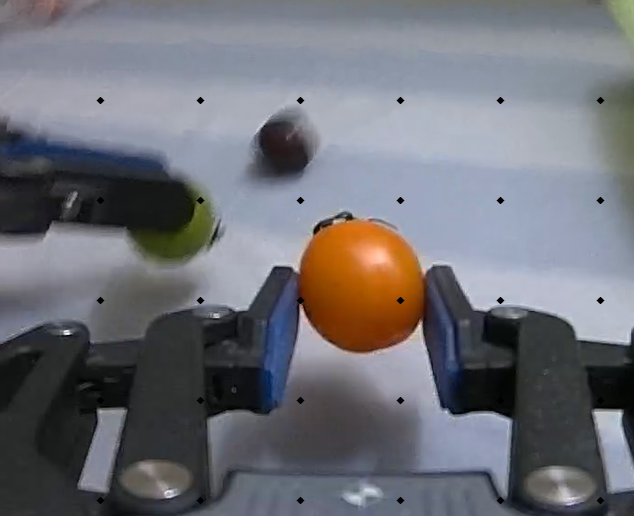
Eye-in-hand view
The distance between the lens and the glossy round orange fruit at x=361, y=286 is 13.6 cm.
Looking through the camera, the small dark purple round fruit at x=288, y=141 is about 27.2 cm away.
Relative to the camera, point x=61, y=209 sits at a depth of 15.3 cm.
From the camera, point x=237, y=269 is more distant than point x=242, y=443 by 6.2 cm.
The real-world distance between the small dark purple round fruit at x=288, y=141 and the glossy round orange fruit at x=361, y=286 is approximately 14.7 cm.
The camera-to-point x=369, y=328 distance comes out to 13.7 cm.
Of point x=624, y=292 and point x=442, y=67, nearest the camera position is point x=624, y=292.
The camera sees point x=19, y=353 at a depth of 8.4 cm.
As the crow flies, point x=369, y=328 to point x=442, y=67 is 25.1 cm.
